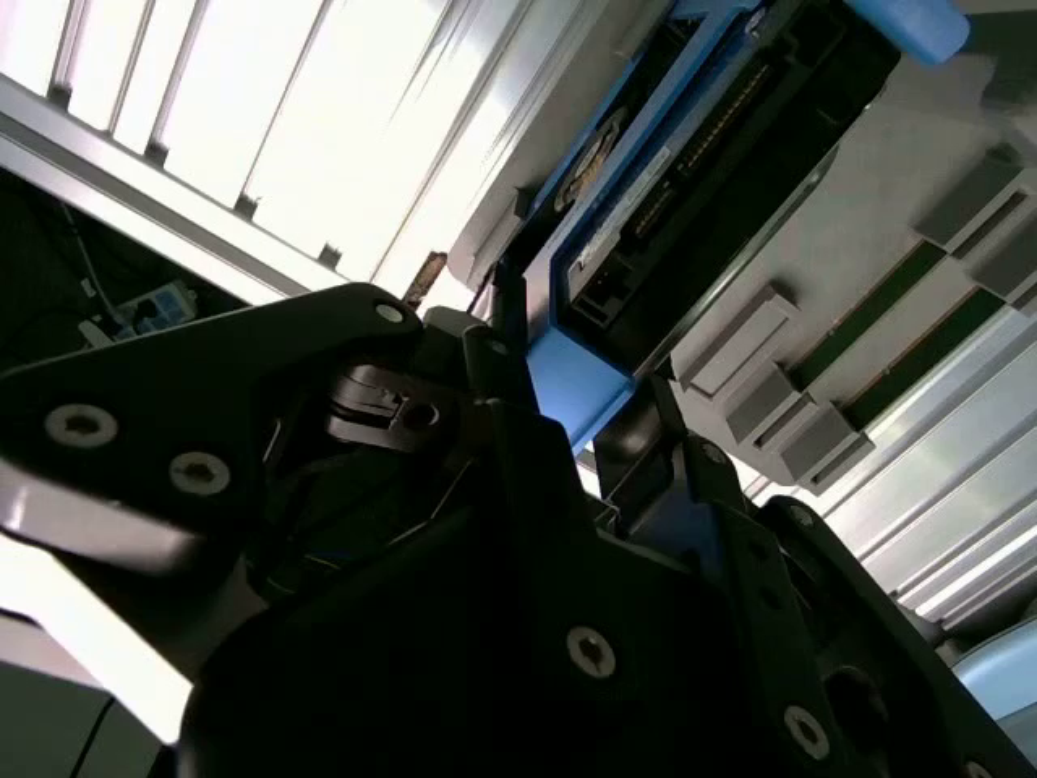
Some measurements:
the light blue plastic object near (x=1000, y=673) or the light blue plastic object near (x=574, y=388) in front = The light blue plastic object near (x=574, y=388).
